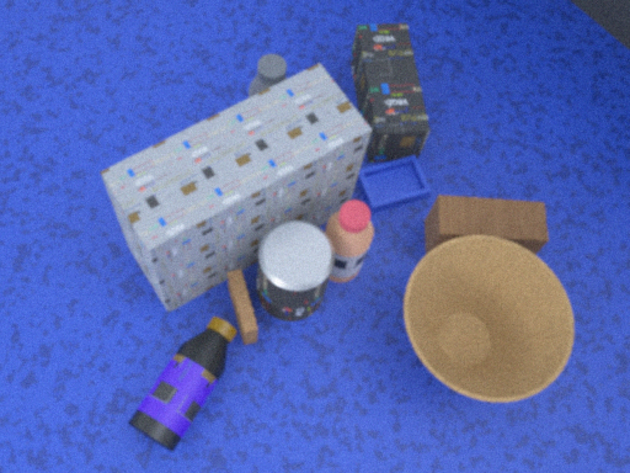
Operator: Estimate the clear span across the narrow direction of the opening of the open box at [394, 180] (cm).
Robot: 4.0
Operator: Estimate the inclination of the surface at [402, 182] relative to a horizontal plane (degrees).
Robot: 0
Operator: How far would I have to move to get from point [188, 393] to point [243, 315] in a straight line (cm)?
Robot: 9.3
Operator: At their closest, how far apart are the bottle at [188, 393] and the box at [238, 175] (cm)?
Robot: 3.7
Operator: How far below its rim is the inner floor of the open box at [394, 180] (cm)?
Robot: 1.2
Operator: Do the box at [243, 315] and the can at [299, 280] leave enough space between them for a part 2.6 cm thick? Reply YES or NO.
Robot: NO
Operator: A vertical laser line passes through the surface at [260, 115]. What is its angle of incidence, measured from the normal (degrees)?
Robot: 0
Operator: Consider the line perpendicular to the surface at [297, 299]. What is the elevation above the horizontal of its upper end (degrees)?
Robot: 0
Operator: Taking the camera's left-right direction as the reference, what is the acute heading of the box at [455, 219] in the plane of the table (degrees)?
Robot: 2
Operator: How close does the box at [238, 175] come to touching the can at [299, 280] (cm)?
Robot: 1.1
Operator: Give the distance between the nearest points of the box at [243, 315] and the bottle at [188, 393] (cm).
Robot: 0.5
